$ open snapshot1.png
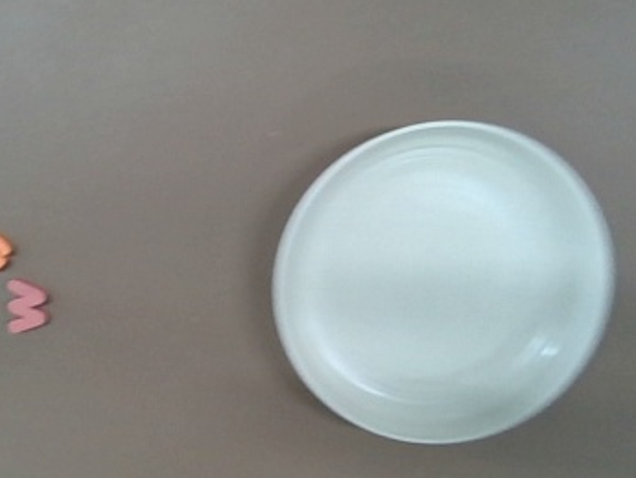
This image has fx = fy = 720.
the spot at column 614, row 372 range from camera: 48.1 cm
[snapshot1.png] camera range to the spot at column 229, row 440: 47.3 cm
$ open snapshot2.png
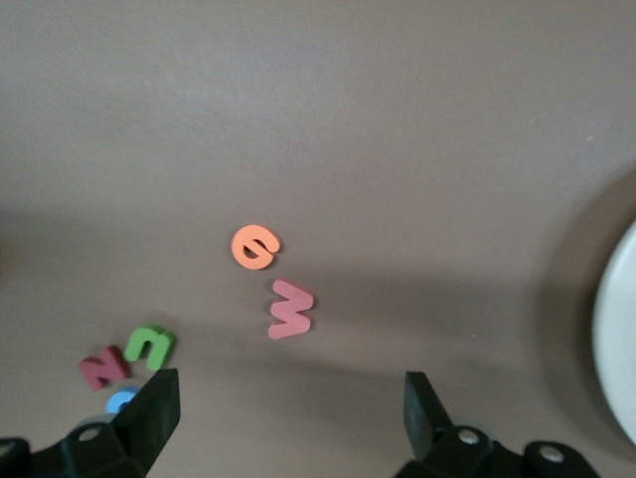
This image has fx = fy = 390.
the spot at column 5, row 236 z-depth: 23.4 cm
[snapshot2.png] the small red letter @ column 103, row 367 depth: 23.5 cm
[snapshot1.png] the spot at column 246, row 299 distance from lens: 45.9 cm
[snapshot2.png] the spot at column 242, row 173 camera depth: 22.4 cm
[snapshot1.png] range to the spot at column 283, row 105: 44.1 cm
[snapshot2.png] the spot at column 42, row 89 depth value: 22.3 cm
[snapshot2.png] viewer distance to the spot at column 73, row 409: 24.5 cm
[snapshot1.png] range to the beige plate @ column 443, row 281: 46.0 cm
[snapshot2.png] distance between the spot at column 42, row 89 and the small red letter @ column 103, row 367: 17.0 cm
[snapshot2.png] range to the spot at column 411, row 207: 22.2 cm
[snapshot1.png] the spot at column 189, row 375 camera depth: 46.5 cm
